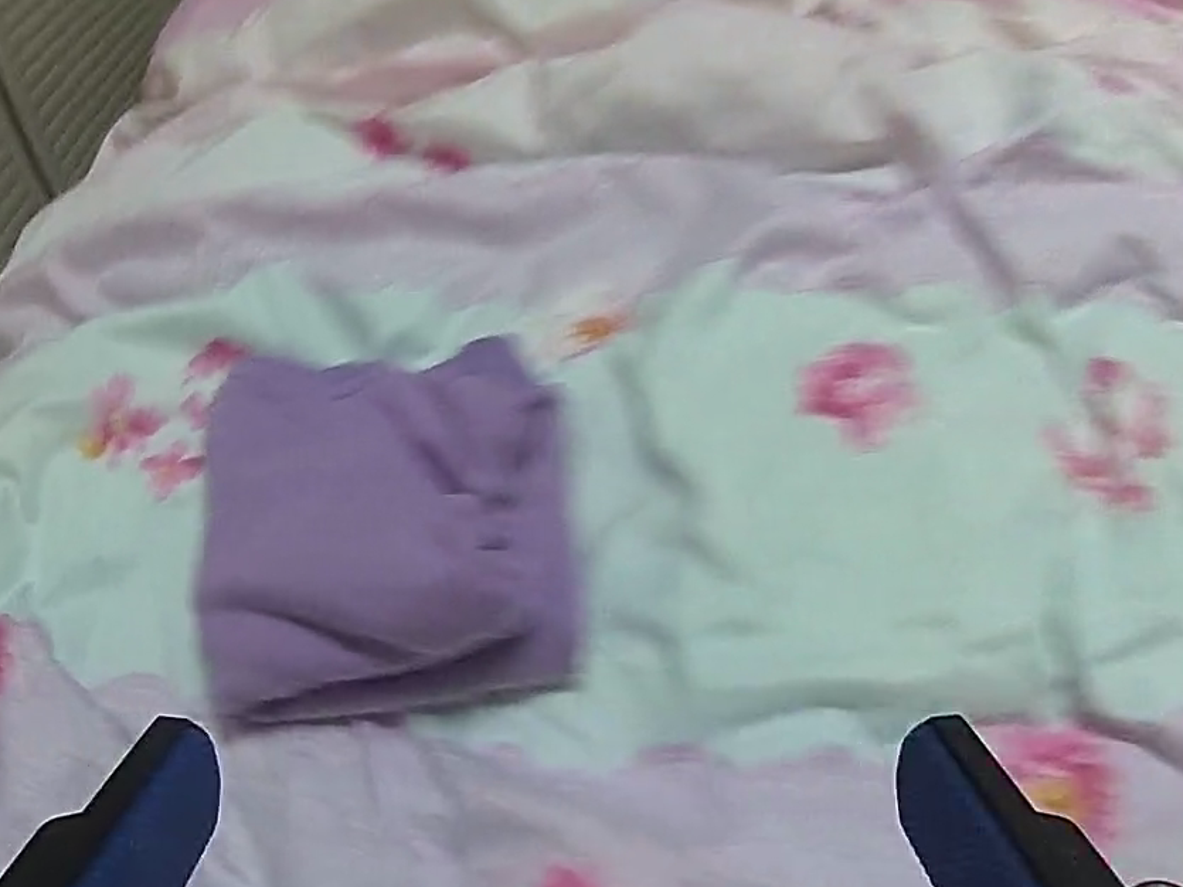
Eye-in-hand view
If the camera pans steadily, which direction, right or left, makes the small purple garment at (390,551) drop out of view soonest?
Right
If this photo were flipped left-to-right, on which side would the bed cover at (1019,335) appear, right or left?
Left
